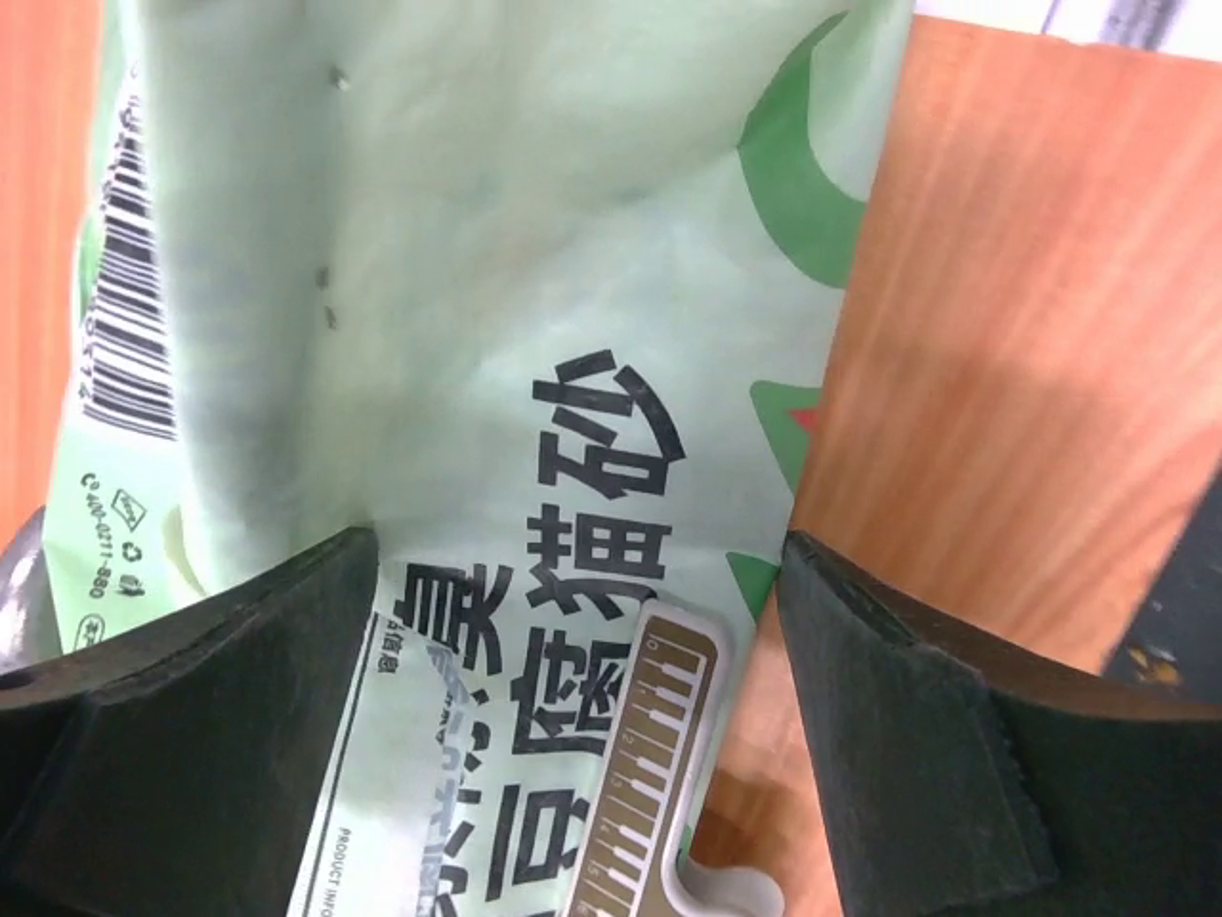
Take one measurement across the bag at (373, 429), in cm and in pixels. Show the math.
Real span ≈ 14.4 cm
Endpoints: (69, 393), (797, 481)
Span in pixels = √((797 − 69)² + (481 − 393)²) = 733 px
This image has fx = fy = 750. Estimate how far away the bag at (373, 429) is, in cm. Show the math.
Distance = focal length × real span ÷ span in pixels = 750 × 14.4 ÷ 733 = 14.7 cm
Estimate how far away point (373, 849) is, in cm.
14.6
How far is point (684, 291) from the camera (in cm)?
13.3
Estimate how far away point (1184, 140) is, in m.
0.114
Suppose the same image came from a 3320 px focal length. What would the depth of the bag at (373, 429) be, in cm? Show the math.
Distance = focal length × real span ÷ span in pixels = 3320 × 14.4 ÷ 733 = 65.2 cm
